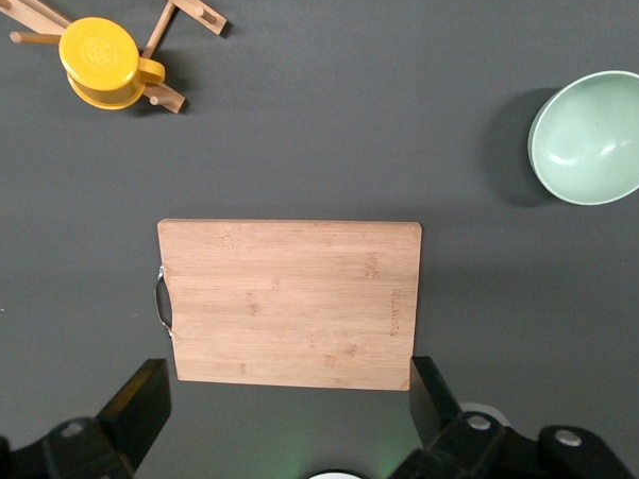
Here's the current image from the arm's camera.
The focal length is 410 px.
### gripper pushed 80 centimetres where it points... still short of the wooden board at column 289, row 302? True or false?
false

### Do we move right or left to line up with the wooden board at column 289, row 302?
left

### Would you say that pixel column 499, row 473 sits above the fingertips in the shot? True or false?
false

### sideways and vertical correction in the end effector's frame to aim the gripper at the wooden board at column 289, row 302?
left: 2.6 centimetres and down: 6.7 centimetres

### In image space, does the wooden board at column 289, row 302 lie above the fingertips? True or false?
true

